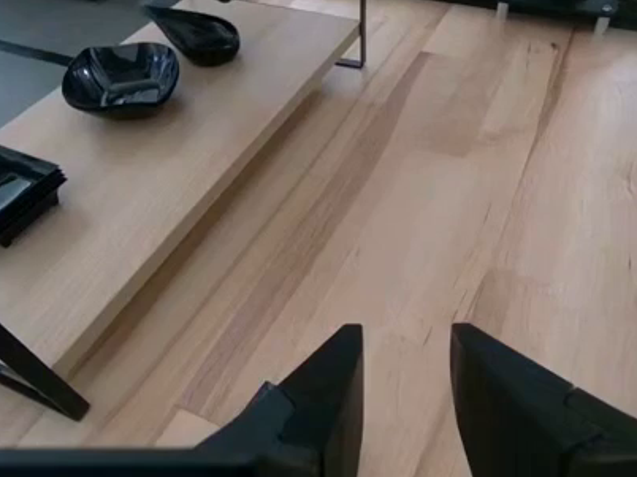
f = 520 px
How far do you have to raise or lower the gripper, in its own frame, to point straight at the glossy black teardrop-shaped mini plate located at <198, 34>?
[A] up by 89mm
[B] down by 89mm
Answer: A
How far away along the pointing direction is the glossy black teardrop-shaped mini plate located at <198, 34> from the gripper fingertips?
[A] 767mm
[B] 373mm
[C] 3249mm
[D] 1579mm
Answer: B
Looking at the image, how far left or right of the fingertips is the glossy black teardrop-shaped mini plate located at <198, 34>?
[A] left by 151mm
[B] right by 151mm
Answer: A
